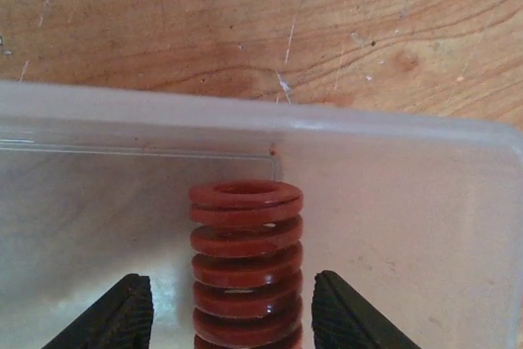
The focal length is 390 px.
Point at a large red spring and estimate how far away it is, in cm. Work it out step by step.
Position in the image: (247, 260)
Opposite edges: (194, 289), (301, 289)
Size in pixels = 301 - 194 = 107 px
Physical size ≈ 2.7 cm
Depth = focal length * physical size / size in pixels = 390 * 2.7 / 107 = 9.8 cm
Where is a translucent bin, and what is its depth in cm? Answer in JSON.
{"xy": [51, 193], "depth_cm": 10.4}
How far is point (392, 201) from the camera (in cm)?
13.7
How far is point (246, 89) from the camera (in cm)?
11.7
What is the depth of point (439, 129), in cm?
14.0
